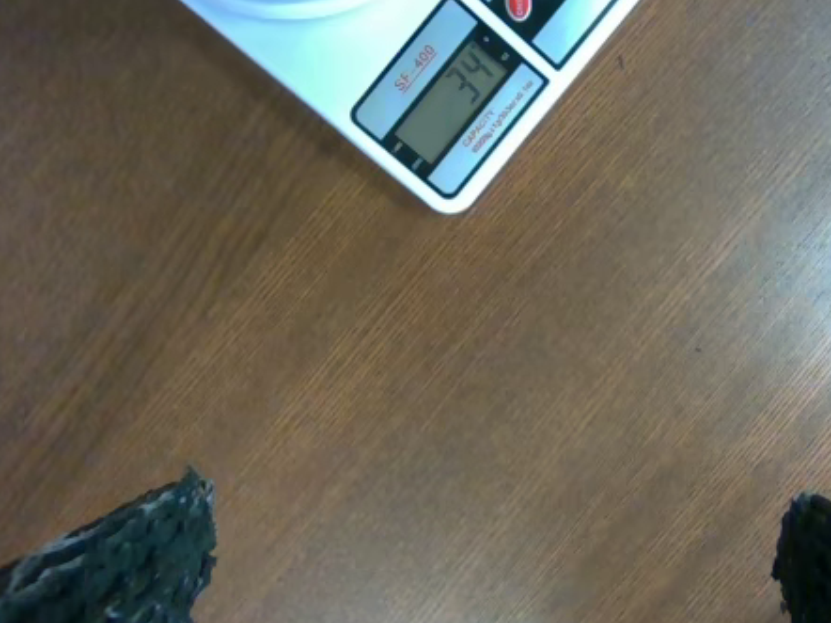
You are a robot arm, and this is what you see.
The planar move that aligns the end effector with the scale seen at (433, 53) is 1.2 inches left and 2.2 inches up.
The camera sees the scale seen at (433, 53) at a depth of 10.1 inches.
